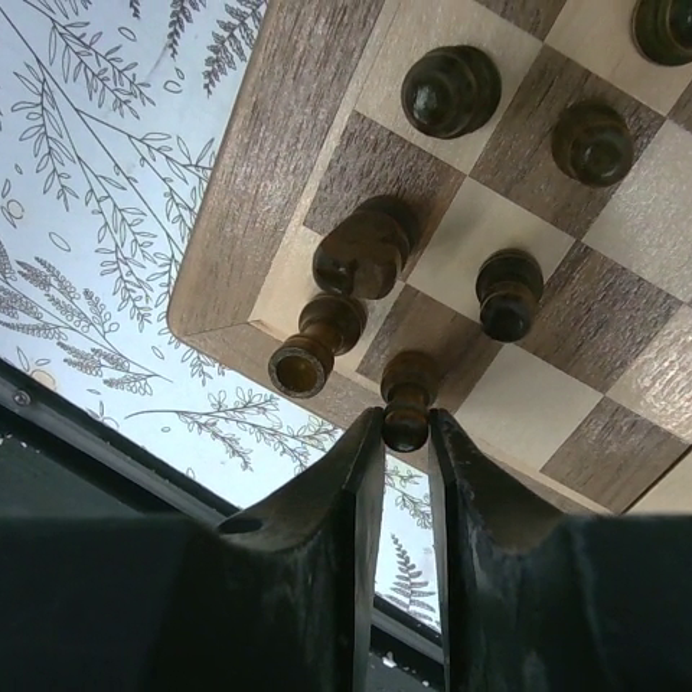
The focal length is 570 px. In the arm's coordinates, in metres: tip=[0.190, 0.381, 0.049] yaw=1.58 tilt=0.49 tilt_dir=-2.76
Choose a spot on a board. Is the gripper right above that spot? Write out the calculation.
Board: at (260, 173)
Spot straight below the gripper: (402, 425)
Gap right in the image ~ -0.036 m
Gap up in the image ~ 0.062 m
Image right, in the arm's axes = (cos(yaw), sin(yaw)) = (cos(1.58), sin(1.58)) = (-0.009, 1.000)
Image up, in the arm's axes = (-sin(yaw), cos(yaw)) = (-1.000, -0.009)
Move = gap right * image right + gap up * image up = -0.036 * (-0.009, 1.000) + 0.062 * (-1.000, -0.009) = (-0.062, -0.037) m
New position = tip + move = (0.190, 0.381) + (-0.062, -0.037) = (0.128, 0.344) m
Distance to move = sqrt((-0.062)**2 + (-0.037)**2) = 0.072 m
Lined up (within 0.02 m)? 0.072 >= 0.02, so no
